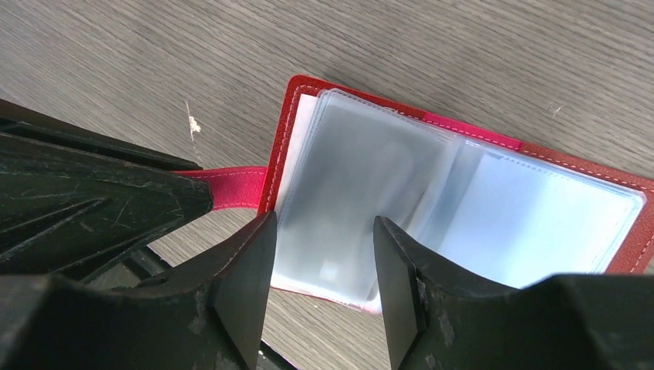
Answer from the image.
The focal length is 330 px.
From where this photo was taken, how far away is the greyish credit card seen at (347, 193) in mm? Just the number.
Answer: 148
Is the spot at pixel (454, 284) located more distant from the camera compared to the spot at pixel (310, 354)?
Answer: No
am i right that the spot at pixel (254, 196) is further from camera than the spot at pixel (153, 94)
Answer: No
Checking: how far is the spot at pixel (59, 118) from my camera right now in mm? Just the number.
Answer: 245
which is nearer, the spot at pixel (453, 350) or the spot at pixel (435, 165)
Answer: spot at pixel (453, 350)
